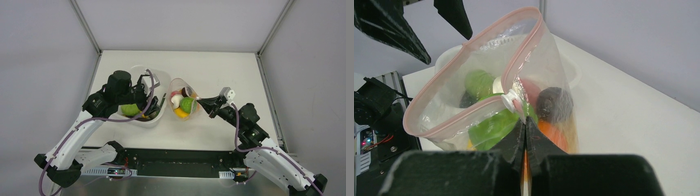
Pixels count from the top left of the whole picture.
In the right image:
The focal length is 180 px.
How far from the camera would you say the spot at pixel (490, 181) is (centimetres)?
Depth: 3.1 centimetres.
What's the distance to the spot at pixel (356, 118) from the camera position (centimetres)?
Around 39.8 centimetres.
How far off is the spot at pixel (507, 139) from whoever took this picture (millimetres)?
95 millimetres.
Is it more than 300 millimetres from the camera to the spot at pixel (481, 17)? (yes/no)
yes
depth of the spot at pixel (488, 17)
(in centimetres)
It's about 75.4 centimetres away.
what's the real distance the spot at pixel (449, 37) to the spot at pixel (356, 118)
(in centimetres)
roughly 42.3 centimetres
